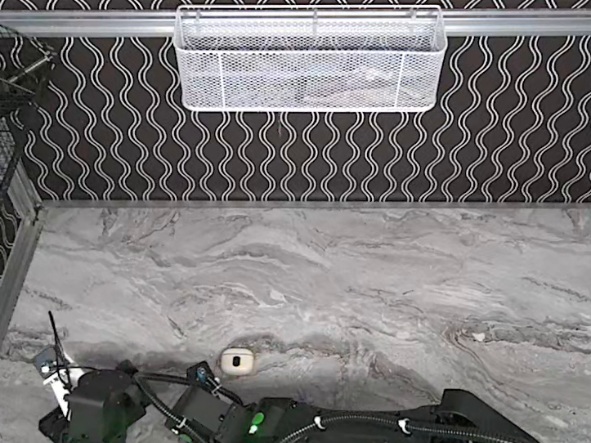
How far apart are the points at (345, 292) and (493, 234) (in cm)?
32.7
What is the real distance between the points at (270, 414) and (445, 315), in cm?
49.8
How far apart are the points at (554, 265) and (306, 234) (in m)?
0.471
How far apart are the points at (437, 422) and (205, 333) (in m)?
0.562
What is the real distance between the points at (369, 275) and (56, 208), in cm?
65.0
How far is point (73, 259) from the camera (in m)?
1.144
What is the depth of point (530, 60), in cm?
102.9
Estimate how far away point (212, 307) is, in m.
1.078
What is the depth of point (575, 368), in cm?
100.5
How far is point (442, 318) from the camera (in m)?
1.067
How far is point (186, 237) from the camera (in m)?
1.191
